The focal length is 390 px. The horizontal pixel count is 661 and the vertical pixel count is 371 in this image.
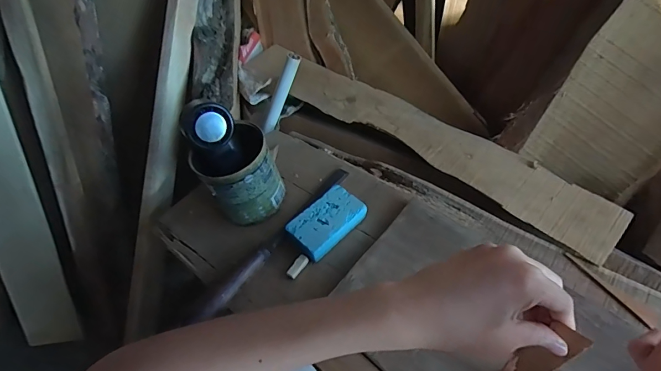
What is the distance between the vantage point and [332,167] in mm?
604

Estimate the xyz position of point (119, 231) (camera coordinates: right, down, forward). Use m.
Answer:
(-0.406, 0.086, 0.759)

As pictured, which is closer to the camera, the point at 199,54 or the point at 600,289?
the point at 600,289

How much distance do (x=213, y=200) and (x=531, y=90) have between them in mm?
490

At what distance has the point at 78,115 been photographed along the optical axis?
68.4cm

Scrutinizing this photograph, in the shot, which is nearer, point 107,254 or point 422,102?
point 422,102

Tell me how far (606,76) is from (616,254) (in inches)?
8.88

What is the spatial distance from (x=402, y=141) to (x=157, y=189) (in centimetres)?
41.3

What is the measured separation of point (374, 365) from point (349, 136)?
369mm

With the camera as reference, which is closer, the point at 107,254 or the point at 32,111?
the point at 32,111

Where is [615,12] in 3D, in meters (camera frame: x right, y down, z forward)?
(0.347, -0.210, 0.454)

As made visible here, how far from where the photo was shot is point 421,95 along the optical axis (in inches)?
26.03

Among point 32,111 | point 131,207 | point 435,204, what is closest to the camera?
point 435,204

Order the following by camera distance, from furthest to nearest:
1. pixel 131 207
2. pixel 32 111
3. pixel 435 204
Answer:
pixel 131 207 → pixel 32 111 → pixel 435 204

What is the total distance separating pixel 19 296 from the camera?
0.79m

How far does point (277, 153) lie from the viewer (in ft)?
2.13

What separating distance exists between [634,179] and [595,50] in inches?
7.16

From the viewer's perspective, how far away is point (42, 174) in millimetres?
706

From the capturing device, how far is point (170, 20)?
639 millimetres

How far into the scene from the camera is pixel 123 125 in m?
0.73

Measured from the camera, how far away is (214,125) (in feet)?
1.54

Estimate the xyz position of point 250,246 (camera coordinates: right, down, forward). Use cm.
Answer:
(-10.4, 7.9, 51.1)

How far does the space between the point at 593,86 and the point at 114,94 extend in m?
0.77
